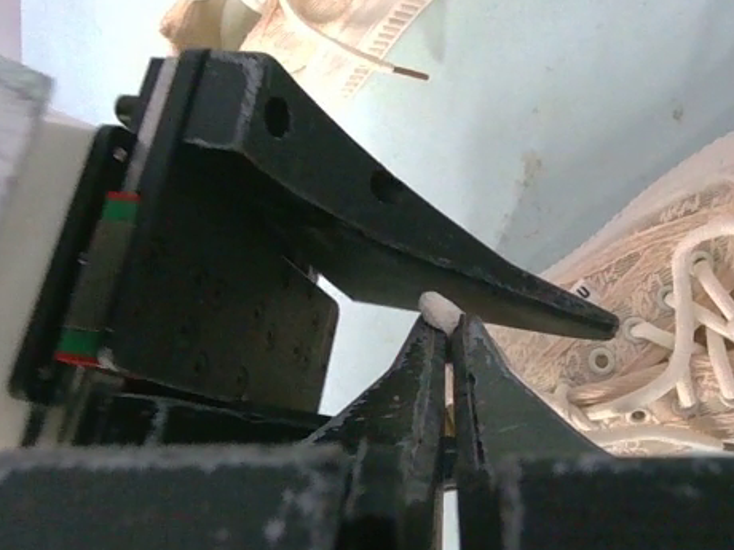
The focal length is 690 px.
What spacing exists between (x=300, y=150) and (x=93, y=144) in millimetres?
36

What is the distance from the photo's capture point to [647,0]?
242mm

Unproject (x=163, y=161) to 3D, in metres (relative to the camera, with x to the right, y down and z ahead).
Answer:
(-0.035, -0.020, 0.123)

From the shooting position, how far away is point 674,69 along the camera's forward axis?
0.795ft

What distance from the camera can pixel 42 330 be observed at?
11.9cm

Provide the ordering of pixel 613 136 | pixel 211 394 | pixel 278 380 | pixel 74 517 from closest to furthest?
1. pixel 74 517
2. pixel 211 394
3. pixel 278 380
4. pixel 613 136

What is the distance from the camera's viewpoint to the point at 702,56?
0.234 meters

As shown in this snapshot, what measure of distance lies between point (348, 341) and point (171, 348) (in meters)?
0.310

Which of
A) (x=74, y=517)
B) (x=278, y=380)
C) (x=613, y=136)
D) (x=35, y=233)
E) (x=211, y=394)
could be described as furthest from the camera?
(x=613, y=136)

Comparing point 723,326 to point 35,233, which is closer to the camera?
point 35,233

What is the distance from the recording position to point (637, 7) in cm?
24.5

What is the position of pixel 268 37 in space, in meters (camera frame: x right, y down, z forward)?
(-0.042, -0.104, 0.302)

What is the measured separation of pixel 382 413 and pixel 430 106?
0.263m

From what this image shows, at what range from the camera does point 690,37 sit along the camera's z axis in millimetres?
235

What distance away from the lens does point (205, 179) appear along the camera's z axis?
5.28 inches

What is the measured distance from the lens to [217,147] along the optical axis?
12.3 cm

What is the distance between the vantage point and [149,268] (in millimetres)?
122

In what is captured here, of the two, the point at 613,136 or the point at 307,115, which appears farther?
the point at 613,136

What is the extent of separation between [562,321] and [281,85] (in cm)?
9.3

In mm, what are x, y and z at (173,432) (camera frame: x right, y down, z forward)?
(-31, 25, 116)

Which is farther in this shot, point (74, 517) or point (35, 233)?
point (35, 233)
